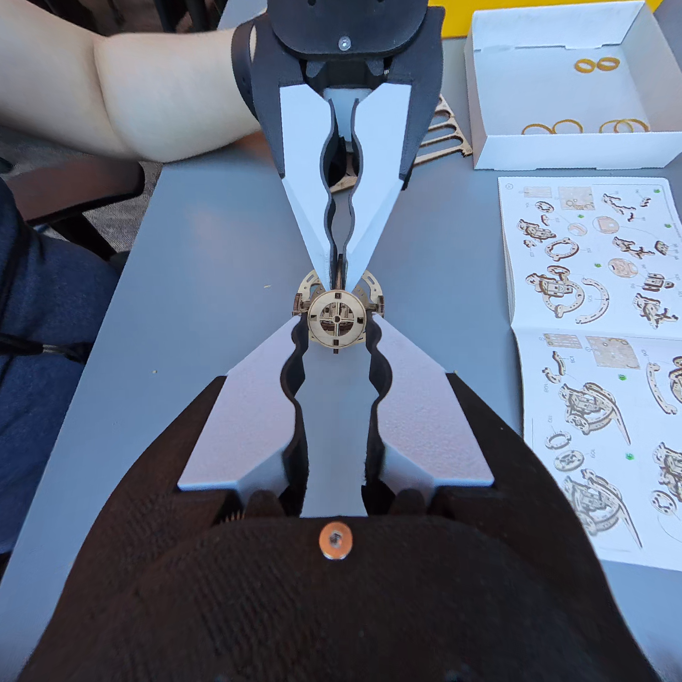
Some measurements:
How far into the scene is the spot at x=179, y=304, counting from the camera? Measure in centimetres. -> About 25.8 centimetres
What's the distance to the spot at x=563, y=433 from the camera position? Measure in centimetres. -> About 19.5 centimetres
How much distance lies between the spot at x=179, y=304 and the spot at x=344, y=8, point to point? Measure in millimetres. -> About 228 millimetres
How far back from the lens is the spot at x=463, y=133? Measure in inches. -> About 11.7 inches
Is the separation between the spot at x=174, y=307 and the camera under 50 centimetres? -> Yes
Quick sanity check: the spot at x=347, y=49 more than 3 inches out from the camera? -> Yes
